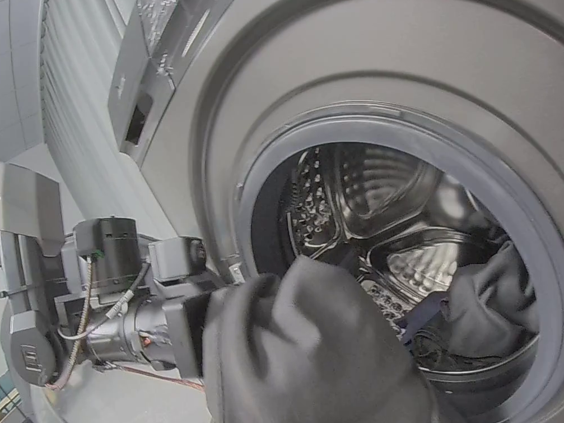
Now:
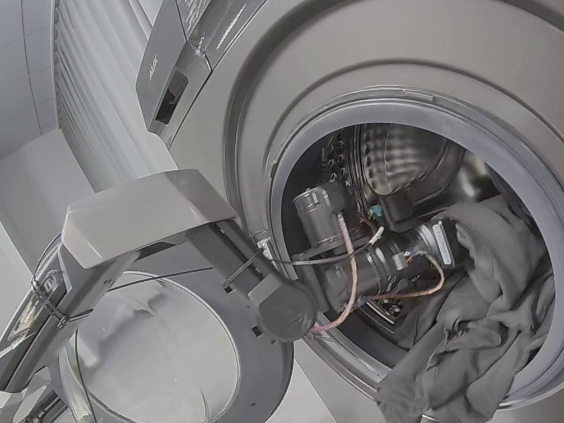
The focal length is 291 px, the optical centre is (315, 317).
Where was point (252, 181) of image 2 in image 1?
[222, 204]
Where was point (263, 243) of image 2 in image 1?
[235, 268]
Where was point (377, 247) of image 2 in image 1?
moved
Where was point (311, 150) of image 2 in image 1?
[277, 172]
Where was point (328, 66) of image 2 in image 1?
[291, 82]
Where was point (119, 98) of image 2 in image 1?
[103, 116]
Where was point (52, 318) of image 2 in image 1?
moved
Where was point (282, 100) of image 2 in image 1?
[246, 120]
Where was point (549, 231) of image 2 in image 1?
[532, 257]
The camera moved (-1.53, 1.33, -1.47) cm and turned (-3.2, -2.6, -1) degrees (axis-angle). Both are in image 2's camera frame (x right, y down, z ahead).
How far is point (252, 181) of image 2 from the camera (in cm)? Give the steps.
Same point in image 1: (222, 204)
Lens distortion: too large to triangulate
Depth ≈ 30.9 cm
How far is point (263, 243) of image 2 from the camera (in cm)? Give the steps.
Same point in image 1: (235, 268)
Lens distortion: small
Corrected for the turn = (235, 268) rotated by (3.2, 2.6, 1) degrees = (249, 250)
Shift in x = 249 - 263 = -14 px
Pixels from centre = 249 - 315 = -66 px
Depth = (focal length × move right - pixels from centre × move ahead) / shift = (291 × (-1.53) - (-66) × (-1.47)) / (-14) = (-445.23 - 97.02) / (-14) = -542.25 / (-14) = 38.7 cm
